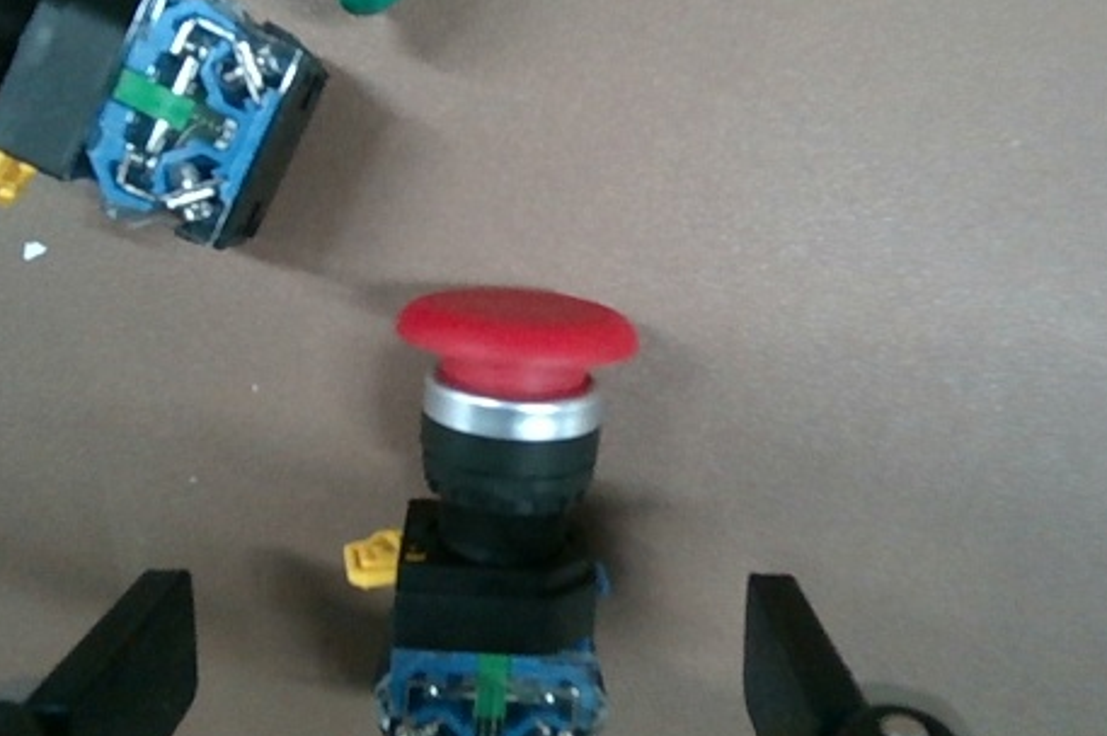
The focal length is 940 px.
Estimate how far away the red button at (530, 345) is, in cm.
14.8
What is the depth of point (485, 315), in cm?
14.5
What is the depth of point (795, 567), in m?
0.175
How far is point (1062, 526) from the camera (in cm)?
17.7
